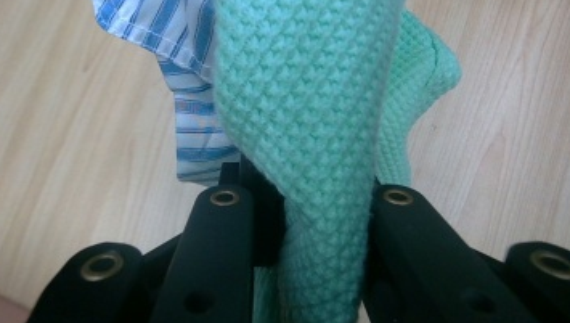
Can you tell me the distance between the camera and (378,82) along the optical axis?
7.5 centimetres

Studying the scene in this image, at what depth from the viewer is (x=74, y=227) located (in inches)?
9.62

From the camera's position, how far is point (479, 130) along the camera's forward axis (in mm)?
221

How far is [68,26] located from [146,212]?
0.17m

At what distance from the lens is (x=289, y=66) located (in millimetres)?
71

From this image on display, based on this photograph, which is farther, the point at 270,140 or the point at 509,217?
the point at 509,217

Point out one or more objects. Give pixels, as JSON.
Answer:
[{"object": "blue-striped cloth", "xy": [158, 45]}]

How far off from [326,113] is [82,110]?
248mm

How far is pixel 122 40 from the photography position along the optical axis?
0.26 meters

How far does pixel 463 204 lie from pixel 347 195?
17.2 centimetres

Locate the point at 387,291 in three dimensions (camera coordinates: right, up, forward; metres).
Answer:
(0.020, -0.025, 0.070)

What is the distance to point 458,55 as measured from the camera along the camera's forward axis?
0.23 m

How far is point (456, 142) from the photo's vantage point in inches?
8.73

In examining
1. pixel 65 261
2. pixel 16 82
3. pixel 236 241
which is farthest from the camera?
pixel 16 82

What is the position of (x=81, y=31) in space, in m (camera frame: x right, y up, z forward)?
(-0.163, 0.104, 0.266)

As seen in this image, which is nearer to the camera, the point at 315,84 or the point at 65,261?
the point at 315,84

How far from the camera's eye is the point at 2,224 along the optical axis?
251mm

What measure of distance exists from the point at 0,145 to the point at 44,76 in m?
0.06
